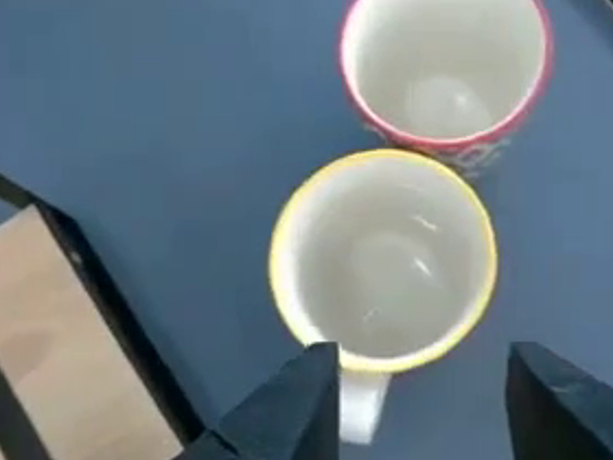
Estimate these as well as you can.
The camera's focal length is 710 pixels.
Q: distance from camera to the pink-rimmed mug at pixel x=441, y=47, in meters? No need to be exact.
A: In camera coordinates, the pink-rimmed mug at pixel x=441, y=47 has a depth of 0.29 meters.
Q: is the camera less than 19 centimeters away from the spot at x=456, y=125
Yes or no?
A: no
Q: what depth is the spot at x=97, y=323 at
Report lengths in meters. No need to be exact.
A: The spot at x=97, y=323 is at a depth of 0.35 meters.
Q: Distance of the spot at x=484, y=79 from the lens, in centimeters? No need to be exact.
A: The spot at x=484, y=79 sits 29 centimeters from the camera.
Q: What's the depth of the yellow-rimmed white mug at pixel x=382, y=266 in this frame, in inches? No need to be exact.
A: Seen from the camera, the yellow-rimmed white mug at pixel x=382, y=266 lies at a depth of 14 inches.
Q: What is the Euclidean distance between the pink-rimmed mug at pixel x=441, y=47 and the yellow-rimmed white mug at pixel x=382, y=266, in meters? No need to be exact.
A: The distance of the pink-rimmed mug at pixel x=441, y=47 from the yellow-rimmed white mug at pixel x=382, y=266 is about 0.12 meters.
